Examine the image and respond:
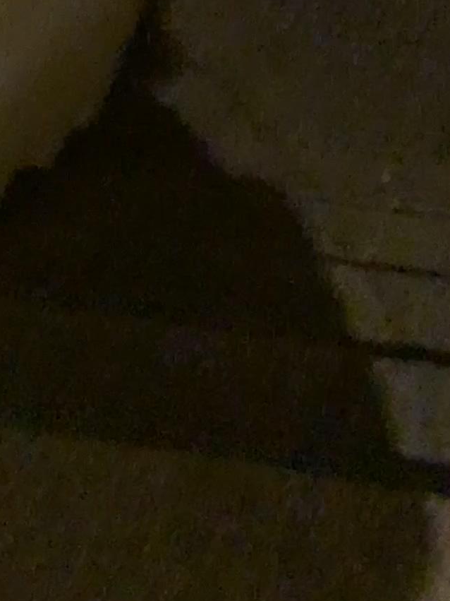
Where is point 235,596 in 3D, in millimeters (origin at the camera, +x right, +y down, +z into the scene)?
(12, 327, 1284)

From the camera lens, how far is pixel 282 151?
2875 millimetres

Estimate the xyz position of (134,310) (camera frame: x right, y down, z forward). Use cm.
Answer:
(-16, 2, 200)

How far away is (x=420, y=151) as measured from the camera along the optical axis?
2934 mm

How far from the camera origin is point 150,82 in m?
3.14

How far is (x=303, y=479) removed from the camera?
1.45 meters

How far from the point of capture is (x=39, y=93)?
259 cm

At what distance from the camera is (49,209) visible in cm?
227

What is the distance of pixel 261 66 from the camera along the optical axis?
3.22 metres

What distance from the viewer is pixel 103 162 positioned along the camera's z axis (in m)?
2.67

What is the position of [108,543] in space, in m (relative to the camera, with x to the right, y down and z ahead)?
(-0.13, 0.28, 1.33)

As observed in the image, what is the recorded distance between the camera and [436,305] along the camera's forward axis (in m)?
2.06
